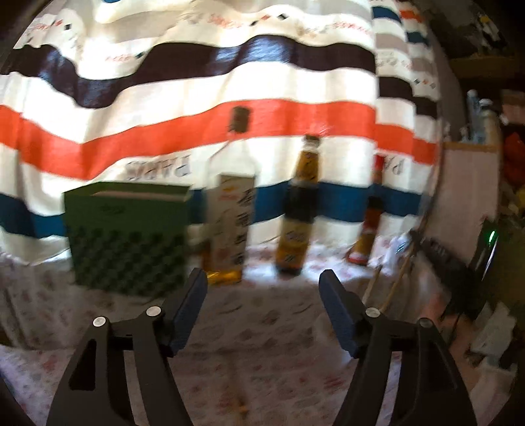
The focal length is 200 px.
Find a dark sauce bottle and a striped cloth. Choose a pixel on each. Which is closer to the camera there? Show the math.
Dark sauce bottle: at (297, 210), depth: about 32.3 cm
Striped cloth: at (197, 82), depth: about 25.2 cm
Depths: 25.2 < 32.3
Closer: striped cloth
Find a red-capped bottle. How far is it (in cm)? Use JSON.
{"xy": [369, 223], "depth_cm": 38.9}
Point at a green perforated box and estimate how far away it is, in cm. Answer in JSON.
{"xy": [126, 236], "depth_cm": 19.1}
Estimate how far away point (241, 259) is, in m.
0.291
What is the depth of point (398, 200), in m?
0.372
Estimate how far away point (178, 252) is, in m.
0.215
